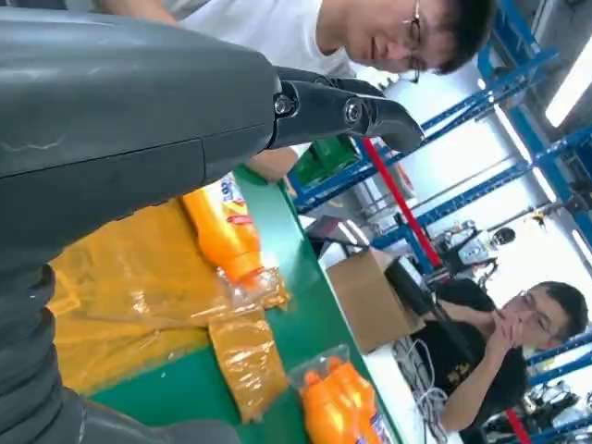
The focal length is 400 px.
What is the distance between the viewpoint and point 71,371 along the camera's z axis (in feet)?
0.970

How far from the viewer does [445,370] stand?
3.679 ft

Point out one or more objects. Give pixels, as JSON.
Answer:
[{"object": "yellow sheet", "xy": [128, 315]}]

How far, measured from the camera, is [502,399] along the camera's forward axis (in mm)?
1147

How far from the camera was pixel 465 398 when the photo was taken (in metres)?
1.014

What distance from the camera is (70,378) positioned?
0.292m
